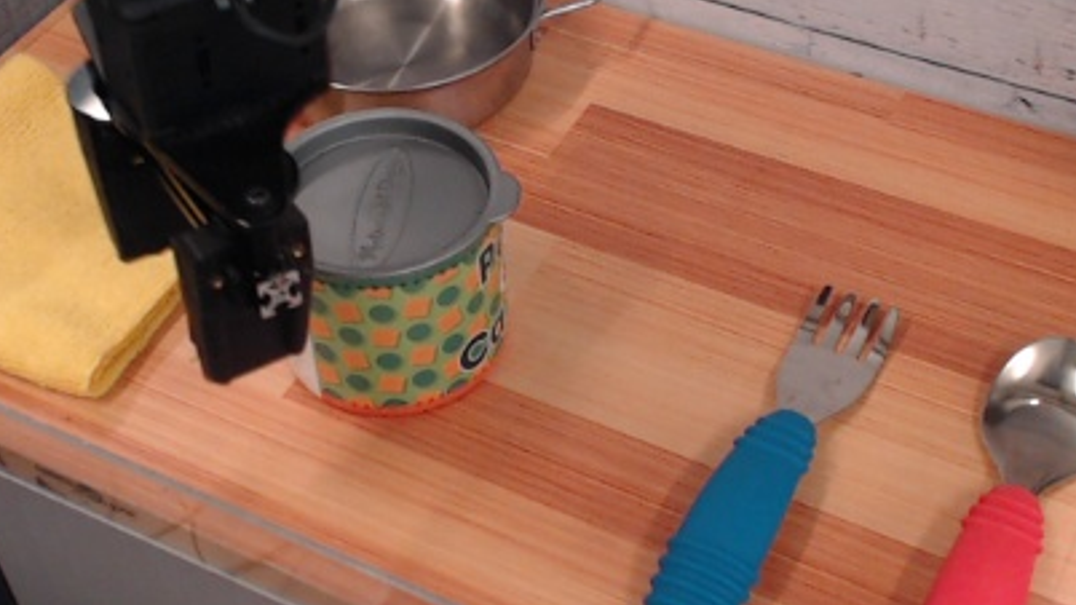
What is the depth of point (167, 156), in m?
0.366
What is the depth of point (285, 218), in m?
0.371
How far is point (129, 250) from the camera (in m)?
0.437
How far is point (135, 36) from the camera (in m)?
0.350
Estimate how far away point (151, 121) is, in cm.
36.6
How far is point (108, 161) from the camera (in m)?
0.416
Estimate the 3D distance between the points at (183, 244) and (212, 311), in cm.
1.7
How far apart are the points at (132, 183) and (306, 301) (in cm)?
6.9
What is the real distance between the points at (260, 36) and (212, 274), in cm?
5.5
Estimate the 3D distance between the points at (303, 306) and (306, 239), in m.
0.022
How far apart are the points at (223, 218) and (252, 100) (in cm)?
3.1
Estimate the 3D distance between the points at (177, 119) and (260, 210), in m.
0.035
